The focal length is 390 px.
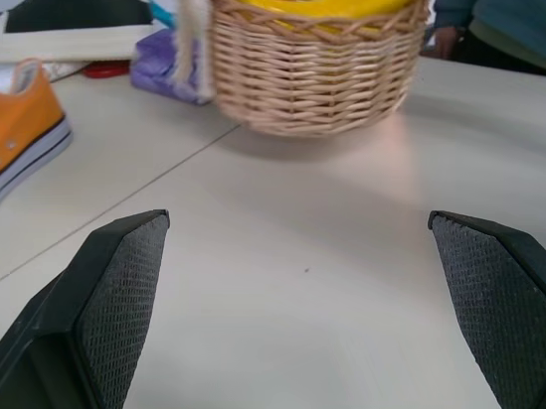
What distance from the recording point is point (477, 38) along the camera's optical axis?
76.4cm

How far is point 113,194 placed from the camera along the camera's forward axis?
31.6 cm

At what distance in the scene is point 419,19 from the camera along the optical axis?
1.001 feet

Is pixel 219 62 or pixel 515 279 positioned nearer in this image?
pixel 515 279

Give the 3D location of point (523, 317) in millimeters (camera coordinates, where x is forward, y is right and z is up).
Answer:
(68, 43, -20)

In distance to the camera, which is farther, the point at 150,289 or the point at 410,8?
the point at 410,8

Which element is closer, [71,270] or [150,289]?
[71,270]

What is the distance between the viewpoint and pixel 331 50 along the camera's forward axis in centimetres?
27.8

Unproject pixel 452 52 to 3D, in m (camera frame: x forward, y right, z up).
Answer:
(0.809, 0.371, 0.318)

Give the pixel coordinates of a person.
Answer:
[518,5]

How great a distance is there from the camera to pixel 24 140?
0.315m

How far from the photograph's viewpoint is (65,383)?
2.37 inches

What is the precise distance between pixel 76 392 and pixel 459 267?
0.268ft

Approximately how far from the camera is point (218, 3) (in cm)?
27.9

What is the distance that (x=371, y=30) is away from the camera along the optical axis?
28.1 centimetres

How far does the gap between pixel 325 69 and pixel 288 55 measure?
2.9cm

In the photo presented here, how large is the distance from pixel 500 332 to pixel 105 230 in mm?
79

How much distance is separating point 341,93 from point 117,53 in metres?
0.357
